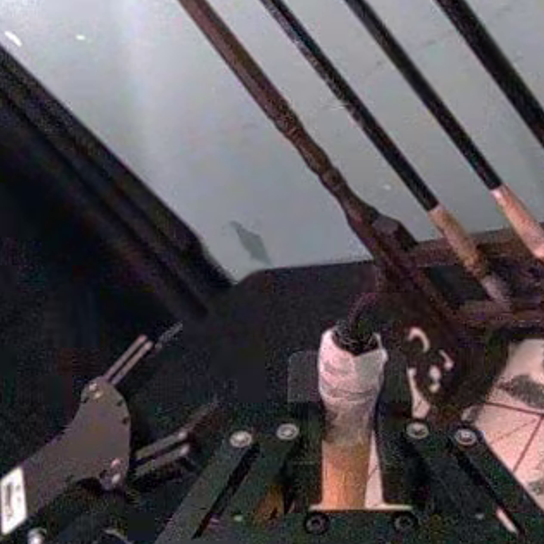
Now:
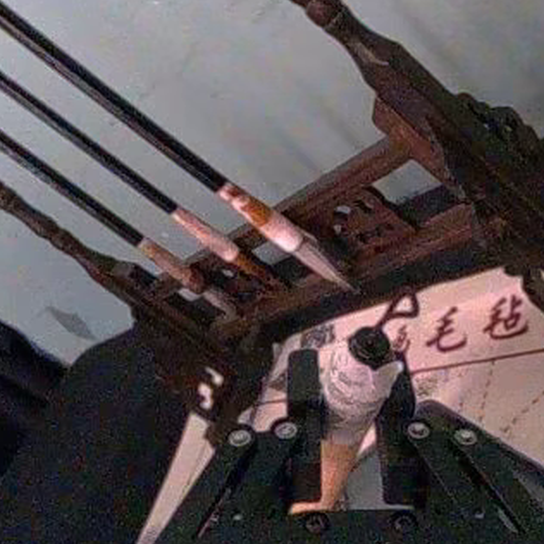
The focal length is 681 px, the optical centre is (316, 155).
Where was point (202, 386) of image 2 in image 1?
[433, 367]
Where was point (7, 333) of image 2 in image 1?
[186, 234]
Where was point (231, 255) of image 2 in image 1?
out of view
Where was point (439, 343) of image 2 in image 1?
out of view
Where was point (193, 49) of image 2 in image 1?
[513, 3]
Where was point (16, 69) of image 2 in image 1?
out of view
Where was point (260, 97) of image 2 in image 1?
out of view
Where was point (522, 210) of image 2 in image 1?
out of view
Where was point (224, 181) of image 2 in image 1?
out of view
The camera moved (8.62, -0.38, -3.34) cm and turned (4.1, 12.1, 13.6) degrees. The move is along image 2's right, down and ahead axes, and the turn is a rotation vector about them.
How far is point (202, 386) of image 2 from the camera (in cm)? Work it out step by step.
Same point in image 1: (433, 367)
Lens distortion: small
With the camera's turn undone = (433, 367) rotated by (-4.1, -12.1, -13.6) degrees = (343, 399)
Disparity in x = 343 - 202 = 141 px
Pixels from centre = 343 - 316 = 27 px
Depth = (focal length × move right - pixels from centre × move ahead) / disparity = (681 × 8.62 - 27 × (-3.34)) / 141 = (5870.22 - (-90.18)) / 141 = 5960.4 / 141 = 42.3 cm
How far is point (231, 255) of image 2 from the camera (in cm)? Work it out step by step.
Same point in image 1: out of view, so can't triangulate
Estimated depth ≈ 33.4 cm
